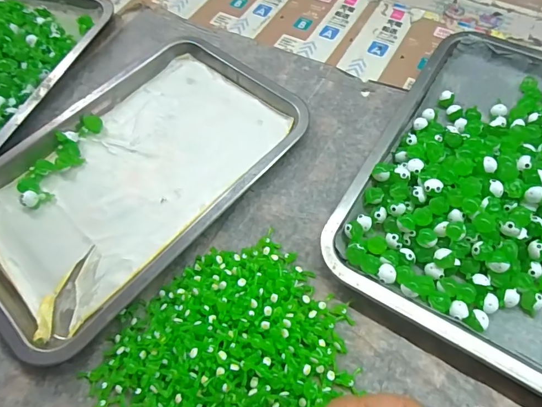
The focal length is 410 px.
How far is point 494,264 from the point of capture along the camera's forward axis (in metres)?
0.292

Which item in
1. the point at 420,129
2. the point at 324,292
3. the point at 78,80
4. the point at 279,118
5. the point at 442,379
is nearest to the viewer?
the point at 442,379

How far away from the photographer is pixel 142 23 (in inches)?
20.14

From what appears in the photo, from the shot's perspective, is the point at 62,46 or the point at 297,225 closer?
the point at 297,225

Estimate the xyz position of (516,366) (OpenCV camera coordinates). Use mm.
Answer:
(165, 109, 264)

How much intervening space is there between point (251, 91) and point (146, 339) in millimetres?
256

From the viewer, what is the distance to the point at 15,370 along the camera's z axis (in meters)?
0.337

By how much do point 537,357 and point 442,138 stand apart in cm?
18.9

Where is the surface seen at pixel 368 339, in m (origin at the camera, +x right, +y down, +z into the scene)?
(0.075, 0.102, 0.306)

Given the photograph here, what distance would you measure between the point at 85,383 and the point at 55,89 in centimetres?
30.9

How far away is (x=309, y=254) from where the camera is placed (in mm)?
343

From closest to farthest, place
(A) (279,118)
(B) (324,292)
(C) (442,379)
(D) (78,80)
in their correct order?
(C) (442,379)
(B) (324,292)
(A) (279,118)
(D) (78,80)

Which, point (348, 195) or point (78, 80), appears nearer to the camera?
point (348, 195)

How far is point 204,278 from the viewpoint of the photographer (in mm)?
336

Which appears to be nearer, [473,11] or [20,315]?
[20,315]

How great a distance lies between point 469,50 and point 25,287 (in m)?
0.480

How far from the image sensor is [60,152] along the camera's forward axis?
419mm

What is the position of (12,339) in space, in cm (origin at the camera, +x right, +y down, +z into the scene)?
(-19.8, 10.4, 34.3)

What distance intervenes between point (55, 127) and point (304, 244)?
0.910ft

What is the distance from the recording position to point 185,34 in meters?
0.496

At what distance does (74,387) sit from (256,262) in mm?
159

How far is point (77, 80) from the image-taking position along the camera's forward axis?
18.76 inches

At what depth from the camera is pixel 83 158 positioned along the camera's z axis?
423mm
